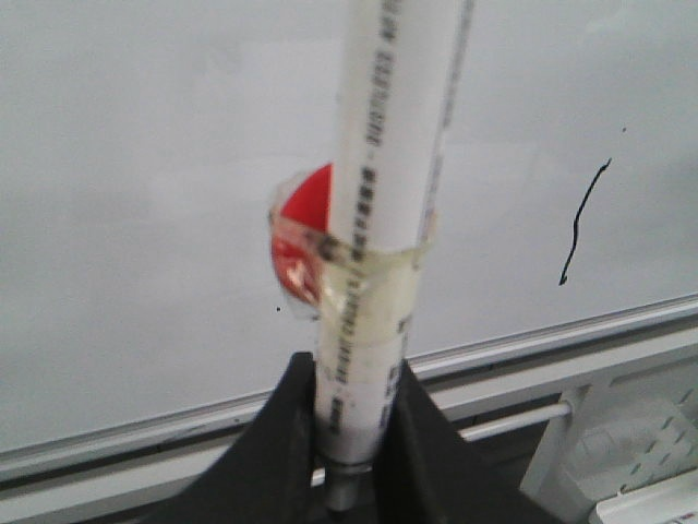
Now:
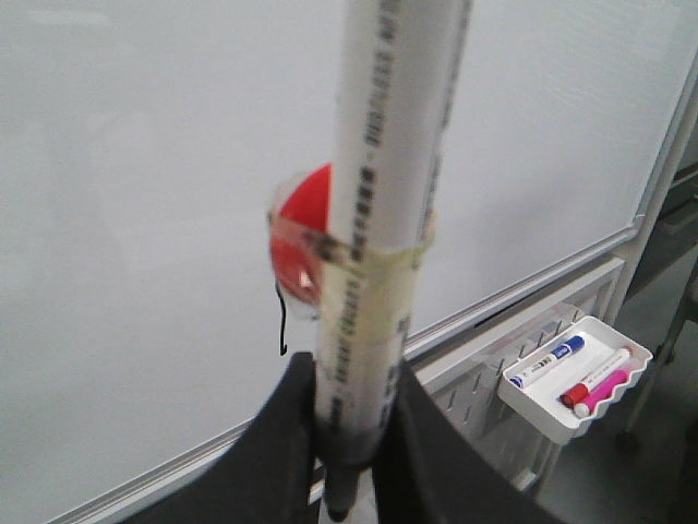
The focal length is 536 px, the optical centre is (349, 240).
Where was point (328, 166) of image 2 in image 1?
moved
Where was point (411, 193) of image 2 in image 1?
moved
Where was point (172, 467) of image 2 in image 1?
[447, 355]
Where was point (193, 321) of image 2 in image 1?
[495, 239]
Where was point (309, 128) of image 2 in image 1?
[646, 73]
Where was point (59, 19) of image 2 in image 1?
out of view
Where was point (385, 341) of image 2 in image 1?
moved
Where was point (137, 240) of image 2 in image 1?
[474, 164]
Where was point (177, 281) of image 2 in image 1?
[493, 203]
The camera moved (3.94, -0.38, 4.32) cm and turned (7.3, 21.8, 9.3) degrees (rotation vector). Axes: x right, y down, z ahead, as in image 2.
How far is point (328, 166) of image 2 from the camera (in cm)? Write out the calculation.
In image 1: it moved, so can't triangulate
Estimated depth ≈ 9.7 cm
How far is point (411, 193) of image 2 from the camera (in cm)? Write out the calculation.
In image 1: it moved, so can't triangulate
Estimated depth ≈ 7.1 cm
